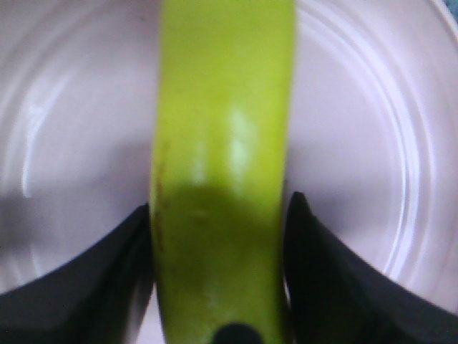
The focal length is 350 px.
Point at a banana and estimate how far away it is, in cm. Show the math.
Position in the image: (222, 142)
Edge pixels: (152, 170), (283, 173)
Size in pixels = √((283 - 152)² + (173 - 170)²) = 131 px
Physical size ≈ 3.7 cm
Distance from the camera = focal length · physical size / size in pixels = 350 · 3.7 / 131 = 9.9 cm
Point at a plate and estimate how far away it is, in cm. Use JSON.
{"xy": [372, 142], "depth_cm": 14.0}
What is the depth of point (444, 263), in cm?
14.2
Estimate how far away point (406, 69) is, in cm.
12.8
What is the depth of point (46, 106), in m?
0.114
